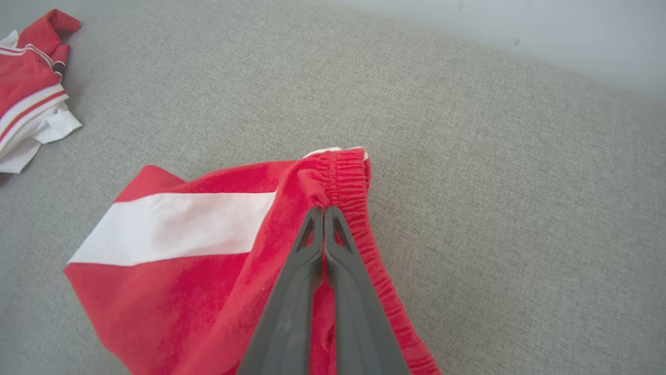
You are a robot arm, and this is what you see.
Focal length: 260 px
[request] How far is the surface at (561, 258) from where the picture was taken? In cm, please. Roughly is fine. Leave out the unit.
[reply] 15
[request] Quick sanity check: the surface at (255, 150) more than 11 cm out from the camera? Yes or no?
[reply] yes
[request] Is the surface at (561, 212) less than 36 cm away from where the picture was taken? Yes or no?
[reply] yes
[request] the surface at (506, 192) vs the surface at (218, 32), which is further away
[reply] surface at (218, 32)
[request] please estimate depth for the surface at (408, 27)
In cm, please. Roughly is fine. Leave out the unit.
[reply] 24
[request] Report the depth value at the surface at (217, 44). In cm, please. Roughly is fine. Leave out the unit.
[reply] 25
